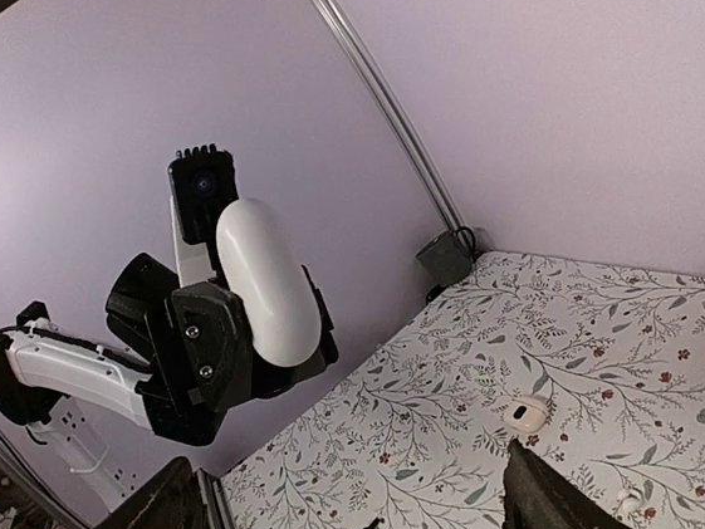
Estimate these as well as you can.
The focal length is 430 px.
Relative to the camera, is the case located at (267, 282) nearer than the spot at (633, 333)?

yes

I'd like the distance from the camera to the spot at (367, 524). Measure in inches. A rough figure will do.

18 inches

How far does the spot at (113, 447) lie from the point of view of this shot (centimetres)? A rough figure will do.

67 centimetres

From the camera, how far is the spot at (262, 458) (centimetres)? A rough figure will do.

69 centimetres

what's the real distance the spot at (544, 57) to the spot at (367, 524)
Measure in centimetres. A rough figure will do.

64 centimetres

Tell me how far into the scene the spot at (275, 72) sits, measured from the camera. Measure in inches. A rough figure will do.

29 inches

